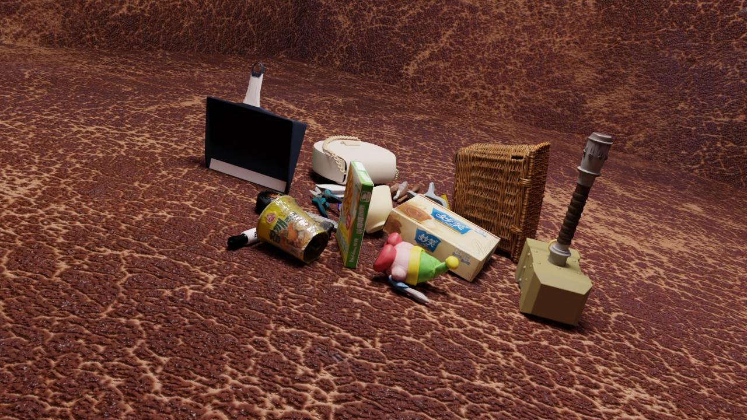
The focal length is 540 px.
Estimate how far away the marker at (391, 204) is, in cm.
125.3
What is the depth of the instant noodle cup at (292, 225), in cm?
98.3
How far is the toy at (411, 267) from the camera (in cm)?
95.8
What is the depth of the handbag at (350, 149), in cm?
141.8
